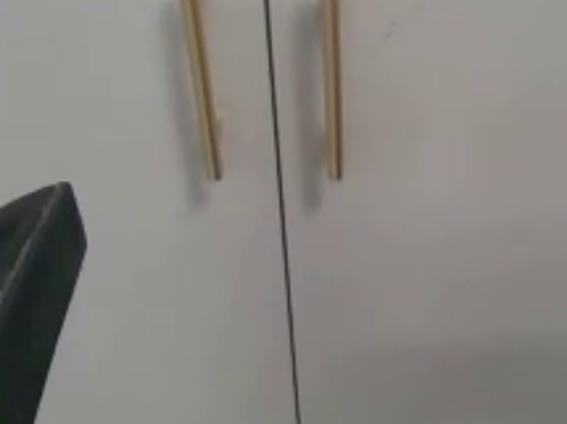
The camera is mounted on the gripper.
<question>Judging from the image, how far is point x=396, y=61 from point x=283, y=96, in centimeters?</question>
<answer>Approx. 7.2 centimeters.</answer>
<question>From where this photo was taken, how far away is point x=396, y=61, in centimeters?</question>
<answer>Approx. 51.2 centimeters.</answer>
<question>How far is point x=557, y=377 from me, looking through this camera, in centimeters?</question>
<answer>Approx. 69.3 centimeters.</answer>
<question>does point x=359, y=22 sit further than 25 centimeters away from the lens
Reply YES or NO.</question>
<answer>YES.</answer>
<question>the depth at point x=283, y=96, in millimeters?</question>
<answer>Approx. 528 millimeters.</answer>
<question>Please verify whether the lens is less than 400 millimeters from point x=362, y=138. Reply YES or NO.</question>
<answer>NO.</answer>
